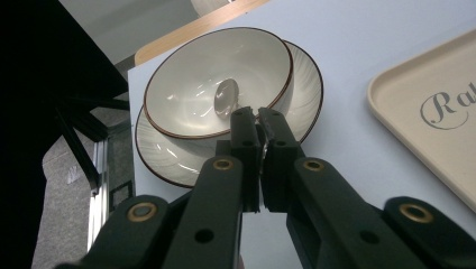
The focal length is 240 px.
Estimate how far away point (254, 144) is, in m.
0.088
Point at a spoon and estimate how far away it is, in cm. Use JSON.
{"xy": [225, 103], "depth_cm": 20.9}
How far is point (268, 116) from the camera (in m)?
0.115
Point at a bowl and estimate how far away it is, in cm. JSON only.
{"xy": [240, 53], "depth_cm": 21.0}
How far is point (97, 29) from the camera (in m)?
1.448
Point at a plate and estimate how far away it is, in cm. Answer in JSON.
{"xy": [174, 157], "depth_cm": 21.3}
